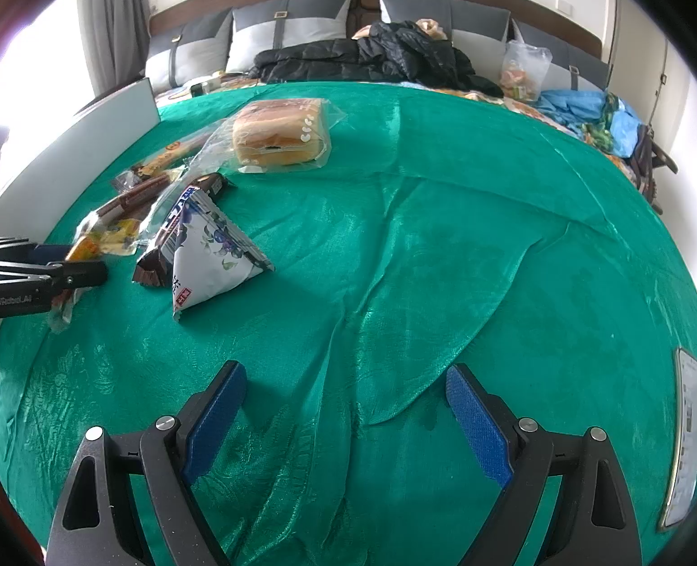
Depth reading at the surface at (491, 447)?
0.064 m
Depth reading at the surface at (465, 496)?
0.081 m
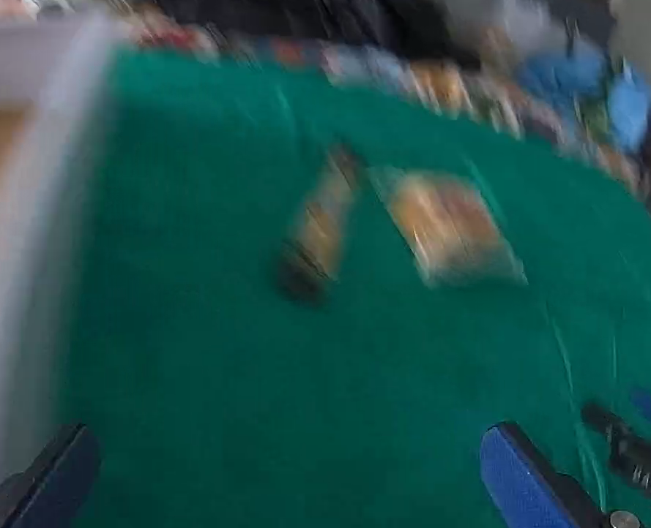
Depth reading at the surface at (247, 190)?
0.379 m
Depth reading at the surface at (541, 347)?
0.357 m
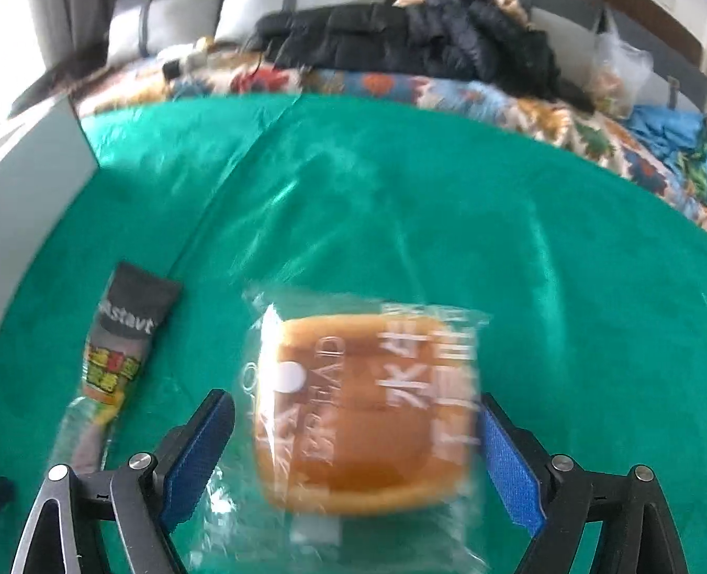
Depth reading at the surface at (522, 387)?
0.143 m
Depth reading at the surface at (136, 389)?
0.135 m
